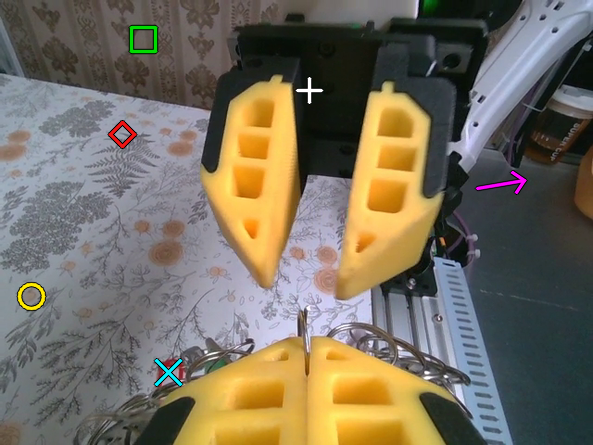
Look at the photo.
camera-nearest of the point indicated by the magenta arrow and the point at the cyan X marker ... point at the cyan X marker
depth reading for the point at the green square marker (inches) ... 26.3
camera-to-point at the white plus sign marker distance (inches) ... 5.6
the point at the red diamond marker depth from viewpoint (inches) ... 23.3
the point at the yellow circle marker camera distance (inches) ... 14.8
